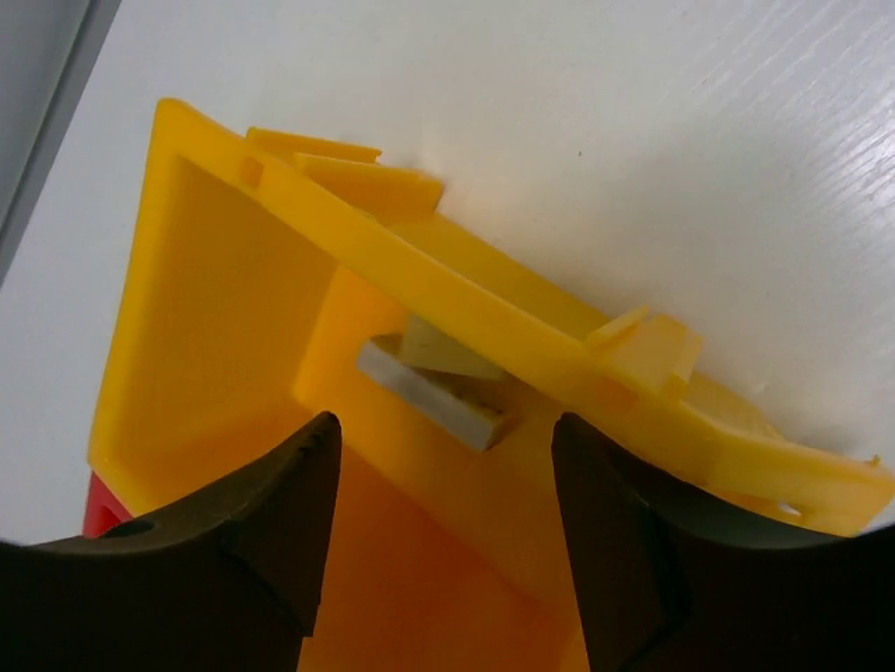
how far from the yellow-orange bin at x=210, y=321 are the gripper tips right now
Measure in mm.
82 millimetres
Check whether the end effector's approach axis comes within 40 millimetres of the small beige block at x=434, y=395. Yes or no?
yes
To center the gripper on the red bin at x=101, y=503, go left or right?
left
Tell me whether the jaws would still fall short of the small beige block at x=434, y=395 once pushed 58 millimetres along their axis. Yes or no?
no
From this vantage point, how far off is the red bin at x=101, y=503 (mm)?
177 millimetres
